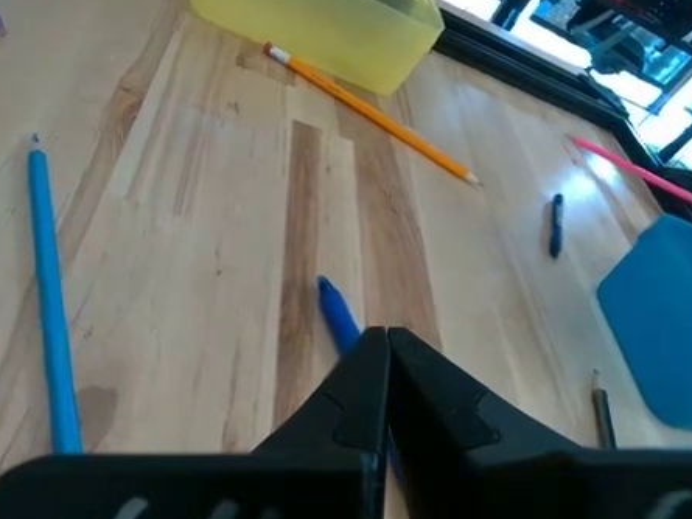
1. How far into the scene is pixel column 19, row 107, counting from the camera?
23.7 centimetres
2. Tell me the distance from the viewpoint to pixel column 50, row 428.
16.0 centimetres
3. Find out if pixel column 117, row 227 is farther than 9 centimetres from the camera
Yes
